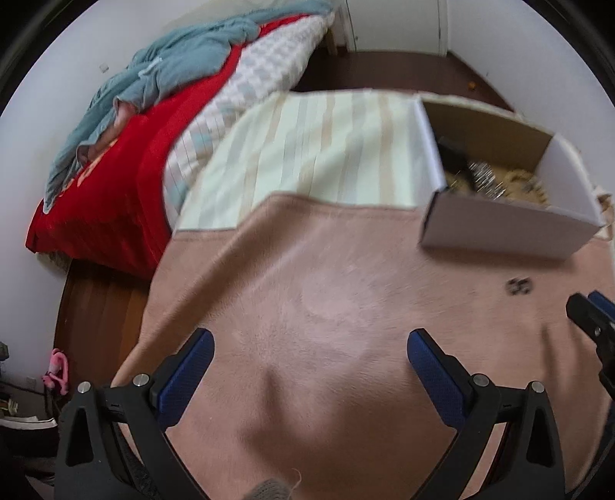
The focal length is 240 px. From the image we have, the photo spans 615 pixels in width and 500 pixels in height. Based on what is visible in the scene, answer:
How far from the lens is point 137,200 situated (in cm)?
27.4

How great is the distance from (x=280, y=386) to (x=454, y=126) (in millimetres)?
277

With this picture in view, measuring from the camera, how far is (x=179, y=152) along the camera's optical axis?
0.270 meters

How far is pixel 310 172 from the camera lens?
201mm

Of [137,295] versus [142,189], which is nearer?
[142,189]

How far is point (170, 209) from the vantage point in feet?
0.906

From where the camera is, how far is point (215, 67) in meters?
0.380

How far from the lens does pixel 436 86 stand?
1009 mm

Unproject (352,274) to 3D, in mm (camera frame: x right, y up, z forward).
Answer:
(33, -11, 179)

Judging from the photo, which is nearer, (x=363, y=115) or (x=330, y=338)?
(x=330, y=338)

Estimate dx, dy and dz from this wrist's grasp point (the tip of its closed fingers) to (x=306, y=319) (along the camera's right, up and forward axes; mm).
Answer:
(-2, -9, 42)

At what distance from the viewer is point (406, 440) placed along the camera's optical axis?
119 millimetres

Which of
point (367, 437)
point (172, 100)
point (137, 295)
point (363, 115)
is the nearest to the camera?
point (367, 437)

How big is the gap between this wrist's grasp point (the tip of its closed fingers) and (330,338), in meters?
0.042

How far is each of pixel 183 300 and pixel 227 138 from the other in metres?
0.240

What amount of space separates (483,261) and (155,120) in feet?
1.748

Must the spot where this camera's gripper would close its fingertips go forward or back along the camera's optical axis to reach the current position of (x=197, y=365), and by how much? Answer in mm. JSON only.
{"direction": "back", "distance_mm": 42}

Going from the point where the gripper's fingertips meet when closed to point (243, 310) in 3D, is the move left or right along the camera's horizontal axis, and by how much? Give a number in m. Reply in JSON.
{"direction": "left", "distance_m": 0.053}

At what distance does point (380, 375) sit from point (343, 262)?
91 mm

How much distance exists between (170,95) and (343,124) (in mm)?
494

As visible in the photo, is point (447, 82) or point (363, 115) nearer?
point (363, 115)

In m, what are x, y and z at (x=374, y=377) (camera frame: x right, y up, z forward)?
(0.045, -0.081, 0.145)

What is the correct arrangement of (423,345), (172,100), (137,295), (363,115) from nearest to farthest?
1. (423,345)
2. (363,115)
3. (172,100)
4. (137,295)

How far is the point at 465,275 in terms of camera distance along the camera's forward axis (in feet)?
0.517

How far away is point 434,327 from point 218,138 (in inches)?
14.24

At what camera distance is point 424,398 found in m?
0.130

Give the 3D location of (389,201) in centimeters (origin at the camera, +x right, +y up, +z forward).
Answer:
(7.2, 5.3, 19.9)
